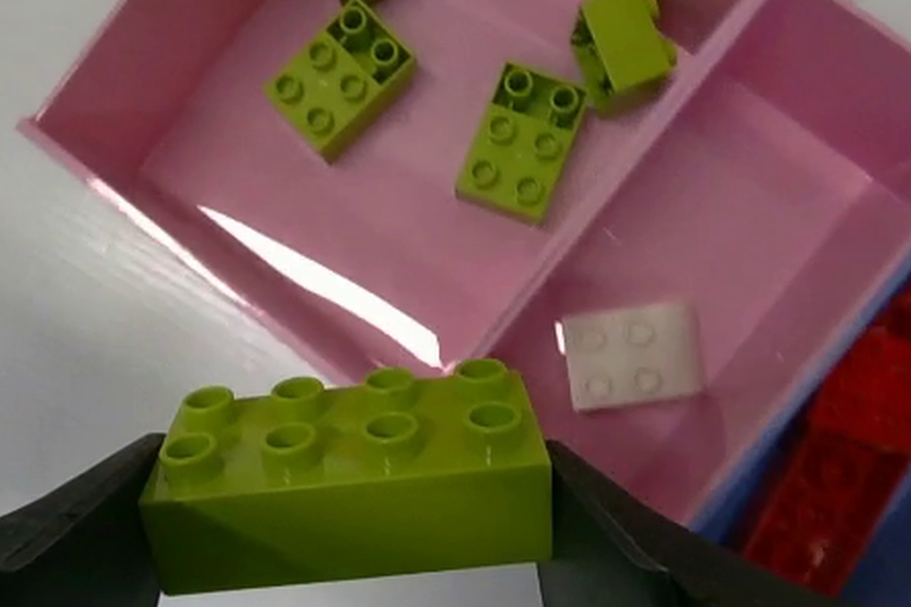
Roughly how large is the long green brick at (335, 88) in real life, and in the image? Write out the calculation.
Actual span: about 4.7 cm
Opposite edges: (295, 129), (391, 33)
Span in pixels = sqrt((391 - 295)^2 + (129 - 33)^2) = 136 px
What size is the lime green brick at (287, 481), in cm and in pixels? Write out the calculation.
Actual span: about 6.3 cm
Opposite edges: (143, 495), (547, 456)
Span in pixels = sqrt((547 - 143)^2 + (495 - 456)^2) = 406 px
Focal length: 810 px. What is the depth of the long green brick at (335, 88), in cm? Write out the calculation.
Depth = focal length * actual span / span in pixels = 810 * 4.7 / 136 = 28.0 cm
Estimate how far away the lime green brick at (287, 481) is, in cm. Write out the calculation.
Depth = focal length * actual span / span in pixels = 810 * 6.3 / 406 = 12.6 cm
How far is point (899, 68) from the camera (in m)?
0.219
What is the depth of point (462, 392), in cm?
14.0
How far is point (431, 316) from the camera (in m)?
0.295
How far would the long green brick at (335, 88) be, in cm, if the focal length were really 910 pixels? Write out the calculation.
Depth = focal length * actual span / span in pixels = 910 * 4.7 / 136 = 31.4 cm
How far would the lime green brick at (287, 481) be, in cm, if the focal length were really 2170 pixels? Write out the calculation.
Depth = focal length * actual span / span in pixels = 2170 * 6.3 / 406 = 33.7 cm
